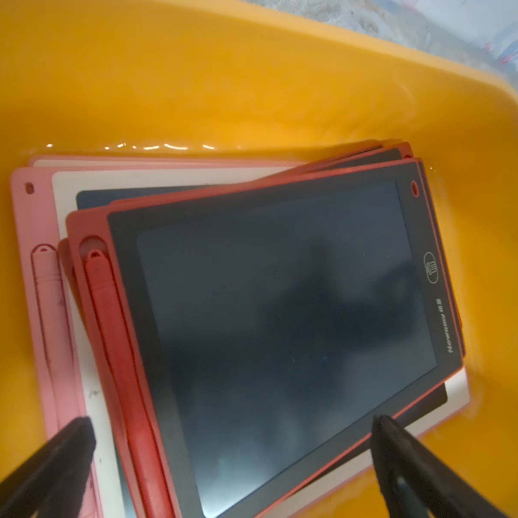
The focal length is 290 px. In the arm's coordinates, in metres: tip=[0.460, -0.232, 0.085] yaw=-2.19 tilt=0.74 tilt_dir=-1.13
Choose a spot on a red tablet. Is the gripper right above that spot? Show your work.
Red tablet: pixel (272, 326)
Where the gripper would land: (199, 398)
Error right in the image ≈ 0.039 m
Error up in the image ≈ 0.029 m
Image right, in the arm's axes = (cos(yaw), sin(yaw)) = (cos(-2.19), sin(-2.19)) = (-0.580, -0.814)
Image up, in the arm's axes = (-sin(yaw), cos(yaw)) = (0.814, -0.580)
Move = error right · image right + error up · image up = 0.039 · (-0.580, -0.814) + 0.029 · (0.814, -0.580) = (0.001, -0.049) m
Target = tip + move = (0.460, -0.232) + (0.001, -0.049) = (0.461, -0.281) m
Length of the move = √(0.001² + (-0.049)²) = 0.049 m
Lined up (within 0.02 m)? 0.049 ≥ 0.02, so no
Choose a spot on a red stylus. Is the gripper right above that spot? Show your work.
Red stylus: pixel (143, 446)
Where the gripper would land: (199, 398)
Error right in the image ≈ -0.023 m
Error up in the image ≈ -0.015 m
Image right, in the arm's axes = (cos(yaw), sin(yaw)) = (cos(-2.19), sin(-2.19)) = (-0.580, -0.814)
Image up, in the arm's axes = (-sin(yaw), cos(yaw)) = (0.814, -0.580)
Move = error right · image right + error up · image up = -0.023 · (-0.580, -0.814) + (-0.015) · (0.814, -0.580) = (0.001, 0.027) m
Target = tip + move = (0.460, -0.232) + (0.001, 0.027) = (0.461, -0.205) m
Length of the move = √(0.001² + 0.027²) = 0.027 m
Lined up (within 0.02 m)? 0.027 ≥ 0.02, so no
